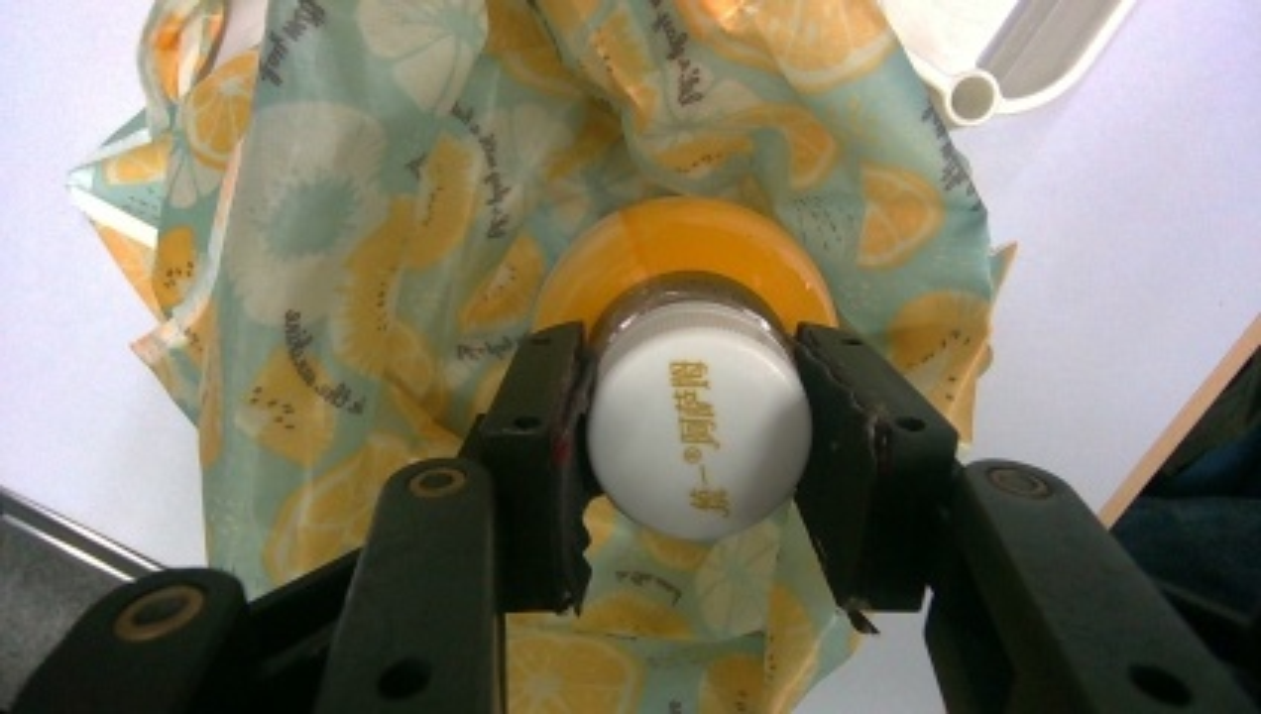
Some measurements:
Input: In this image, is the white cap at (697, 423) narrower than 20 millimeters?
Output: no
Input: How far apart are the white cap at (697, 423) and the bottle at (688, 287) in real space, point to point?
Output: about 27 millimeters
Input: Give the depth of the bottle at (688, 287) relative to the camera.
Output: about 108 millimeters
